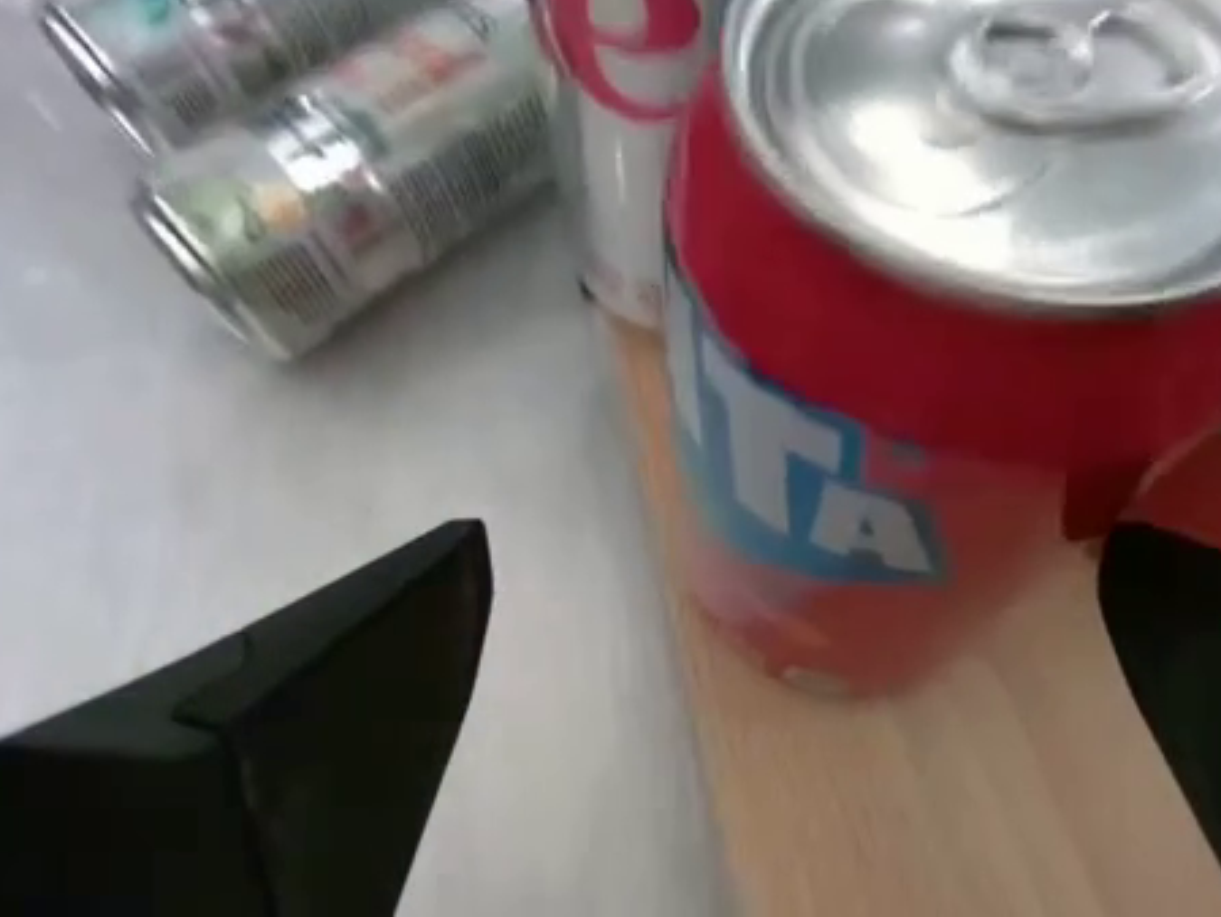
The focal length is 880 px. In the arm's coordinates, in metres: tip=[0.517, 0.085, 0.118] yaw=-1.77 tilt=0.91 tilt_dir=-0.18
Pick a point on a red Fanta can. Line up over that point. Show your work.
Red Fanta can: pixel (991, 348)
Going straight down, the gripper lands at: (796, 580)
Offset right in the picture: about 0.014 m
Offset up in the picture: about 0.003 m
Picture right, in the arm's axes = (cos(yaw), sin(yaw)) = (cos(-1.77), sin(-1.77)) = (-0.198, -0.980)
Picture up, in the arm's axes = (-sin(yaw), cos(yaw)) = (0.980, -0.198)
Move = offset right * picture right + offset up * picture up = 0.014 * (-0.198, -0.980) + 0.003 * (0.980, -0.198) = (0.000, -0.014) m
New position = tip + move = (0.517, 0.085) + (0.000, -0.014) = (0.517, 0.071) m
Distance to move = sqrt(0.000^2 + (-0.014)^2) = 0.014 m
Lined up to begin with (within 0.02 m)? 0.014 < 0.02, so yes
